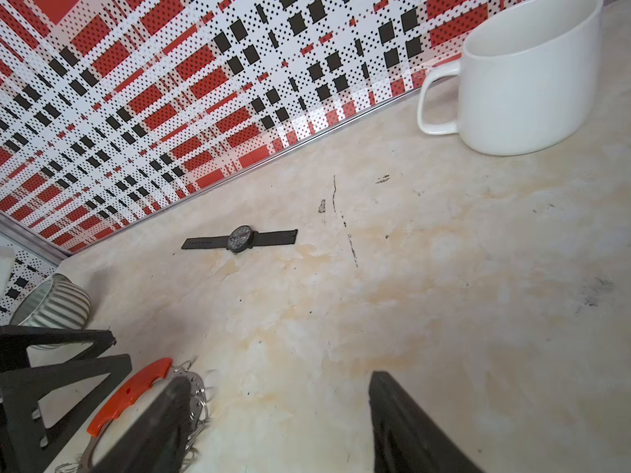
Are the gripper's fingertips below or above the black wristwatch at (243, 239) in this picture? Below.
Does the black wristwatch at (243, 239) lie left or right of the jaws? Left.
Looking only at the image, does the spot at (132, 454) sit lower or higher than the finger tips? Lower.
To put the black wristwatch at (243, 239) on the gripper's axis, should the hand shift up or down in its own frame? Down.
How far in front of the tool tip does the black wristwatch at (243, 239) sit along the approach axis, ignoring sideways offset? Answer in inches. 11 in.
